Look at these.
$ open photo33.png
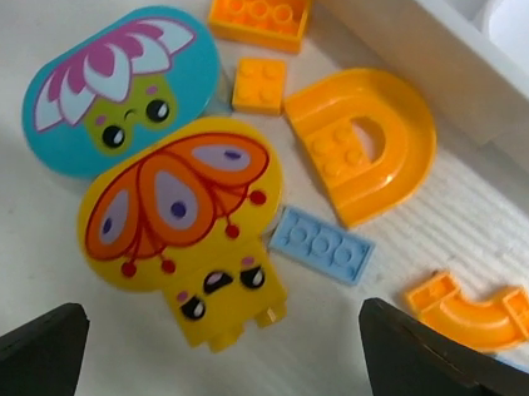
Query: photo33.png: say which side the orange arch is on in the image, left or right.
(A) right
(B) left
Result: (A) right
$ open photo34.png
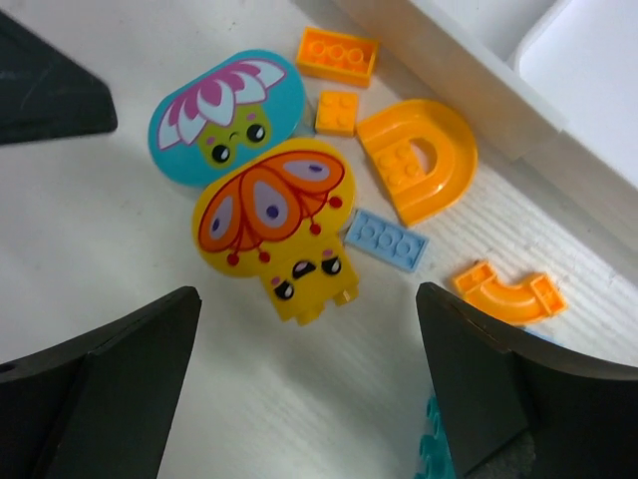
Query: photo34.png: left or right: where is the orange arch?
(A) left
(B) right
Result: (B) right
